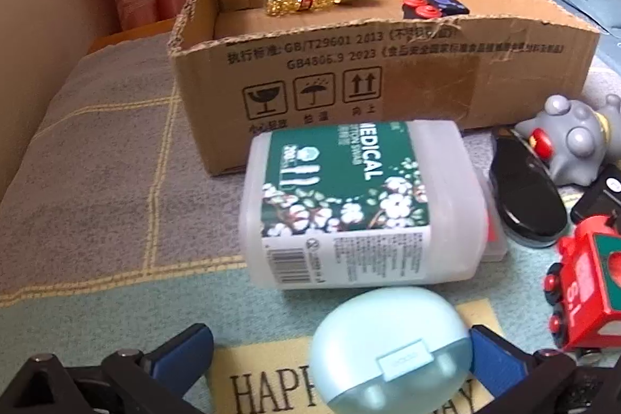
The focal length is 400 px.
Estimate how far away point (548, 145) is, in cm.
20.2
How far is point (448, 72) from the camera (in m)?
0.19
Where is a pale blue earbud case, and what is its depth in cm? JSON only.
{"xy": [390, 356], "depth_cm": 12.7}
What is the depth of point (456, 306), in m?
0.16
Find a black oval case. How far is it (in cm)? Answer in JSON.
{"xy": [526, 201], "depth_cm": 18.5}
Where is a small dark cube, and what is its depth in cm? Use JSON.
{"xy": [433, 5], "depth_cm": 26.3}
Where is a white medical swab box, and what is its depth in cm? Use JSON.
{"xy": [356, 207], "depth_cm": 12.6}
